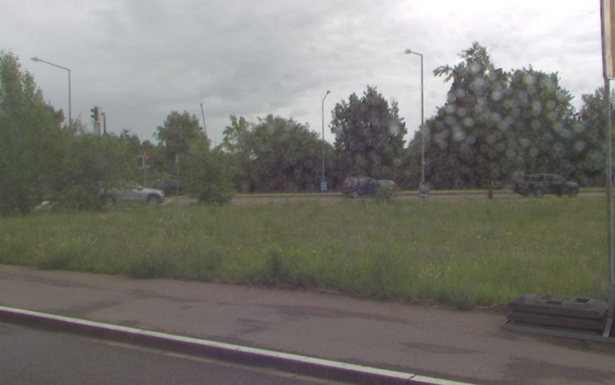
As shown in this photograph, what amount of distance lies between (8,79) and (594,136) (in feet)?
220

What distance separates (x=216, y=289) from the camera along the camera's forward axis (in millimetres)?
8554

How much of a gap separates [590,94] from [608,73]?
78.2 metres

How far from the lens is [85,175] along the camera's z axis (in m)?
26.3

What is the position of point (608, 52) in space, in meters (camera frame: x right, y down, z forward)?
(2.53, -1.13, 5.30)

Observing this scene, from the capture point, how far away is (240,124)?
70.9 meters

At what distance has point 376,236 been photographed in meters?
15.8

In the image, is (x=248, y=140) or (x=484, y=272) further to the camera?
(x=248, y=140)

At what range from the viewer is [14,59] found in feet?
83.3

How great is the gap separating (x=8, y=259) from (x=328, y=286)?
654cm

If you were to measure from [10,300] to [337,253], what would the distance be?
4.92 m

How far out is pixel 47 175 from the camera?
24.5 metres

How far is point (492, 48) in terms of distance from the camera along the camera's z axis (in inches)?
1781

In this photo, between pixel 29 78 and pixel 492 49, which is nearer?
pixel 29 78

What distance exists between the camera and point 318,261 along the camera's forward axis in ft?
30.4

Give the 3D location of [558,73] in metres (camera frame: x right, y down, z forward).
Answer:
(28.99, -13.11, 72.96)

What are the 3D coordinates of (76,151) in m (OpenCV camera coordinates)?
(-8.70, -1.49, 24.89)

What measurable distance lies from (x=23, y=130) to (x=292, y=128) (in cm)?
4742

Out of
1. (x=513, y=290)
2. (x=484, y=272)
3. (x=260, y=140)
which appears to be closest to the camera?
(x=513, y=290)

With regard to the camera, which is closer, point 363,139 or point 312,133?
point 363,139

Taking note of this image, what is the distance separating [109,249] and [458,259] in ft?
19.5

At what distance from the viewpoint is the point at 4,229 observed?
53.0ft

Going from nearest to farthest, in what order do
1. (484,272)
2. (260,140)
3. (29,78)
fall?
(484,272), (29,78), (260,140)
